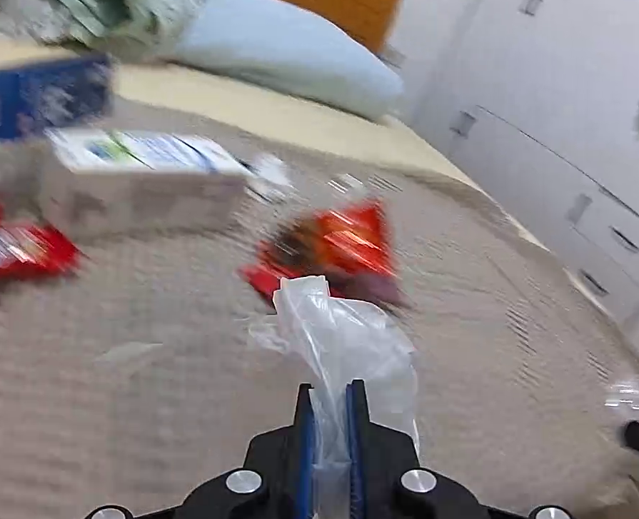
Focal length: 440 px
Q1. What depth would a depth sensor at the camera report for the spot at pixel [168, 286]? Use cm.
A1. The distance from the camera to the spot at pixel [168, 286] is 32.1 centimeters.

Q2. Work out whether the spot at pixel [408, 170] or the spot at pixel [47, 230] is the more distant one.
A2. In terms of distance to the camera, between the spot at pixel [408, 170] and the spot at pixel [47, 230] the larger belongs to the spot at pixel [408, 170].

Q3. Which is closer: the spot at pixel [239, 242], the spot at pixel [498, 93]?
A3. From the camera's viewpoint, the closer of the spot at pixel [239, 242] and the spot at pixel [498, 93] is the spot at pixel [239, 242].

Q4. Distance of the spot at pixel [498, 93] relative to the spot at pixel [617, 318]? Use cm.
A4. The real-world distance between the spot at pixel [617, 318] and the spot at pixel [498, 93] is approximately 122.7 centimeters.

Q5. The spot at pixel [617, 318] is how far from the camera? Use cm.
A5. The picture puts the spot at pixel [617, 318] at a depth of 129.4 centimeters.

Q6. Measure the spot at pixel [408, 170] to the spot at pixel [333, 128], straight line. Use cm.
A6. distance from the spot at pixel [408, 170] to the spot at pixel [333, 128] is roughly 25.9 centimeters

